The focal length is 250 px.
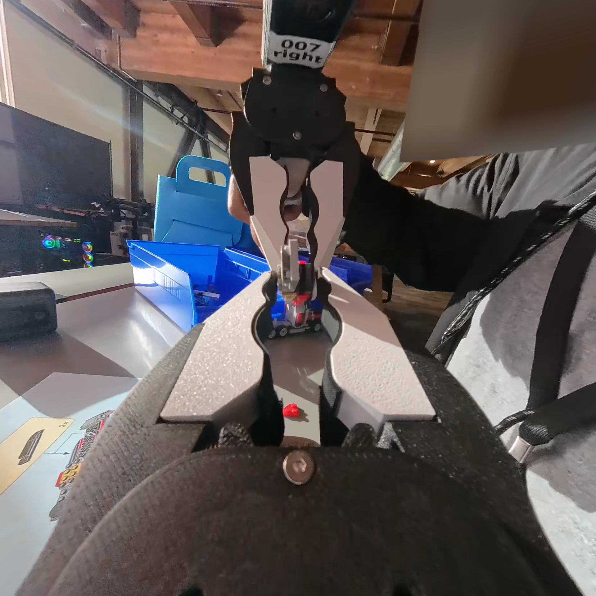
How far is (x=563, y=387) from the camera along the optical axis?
15.4cm

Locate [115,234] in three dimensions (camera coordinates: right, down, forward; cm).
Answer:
(-310.4, -108.2, 424.2)

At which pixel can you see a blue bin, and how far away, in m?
(180, 274), 0.360 m

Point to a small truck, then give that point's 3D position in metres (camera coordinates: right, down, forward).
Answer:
(295, 317), at (-0.002, 0.014, 0.179)

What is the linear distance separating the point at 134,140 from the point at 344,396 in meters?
6.035

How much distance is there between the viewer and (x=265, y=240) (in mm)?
173

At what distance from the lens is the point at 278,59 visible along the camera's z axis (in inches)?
6.50

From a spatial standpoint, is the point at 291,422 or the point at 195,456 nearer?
the point at 195,456

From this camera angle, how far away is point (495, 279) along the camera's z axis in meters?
0.229

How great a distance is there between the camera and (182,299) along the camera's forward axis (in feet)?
1.233

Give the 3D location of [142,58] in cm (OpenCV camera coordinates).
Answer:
(-226.0, -348.2, 363.1)

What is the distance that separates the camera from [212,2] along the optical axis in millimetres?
2354

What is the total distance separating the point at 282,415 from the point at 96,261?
4376mm

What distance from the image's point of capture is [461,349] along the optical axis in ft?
0.857

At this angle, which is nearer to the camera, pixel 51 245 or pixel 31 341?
pixel 31 341

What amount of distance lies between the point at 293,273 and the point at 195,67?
494.8cm

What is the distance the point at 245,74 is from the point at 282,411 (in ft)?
15.073

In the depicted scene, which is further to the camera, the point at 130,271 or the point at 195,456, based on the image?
the point at 130,271

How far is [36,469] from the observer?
0.169 metres
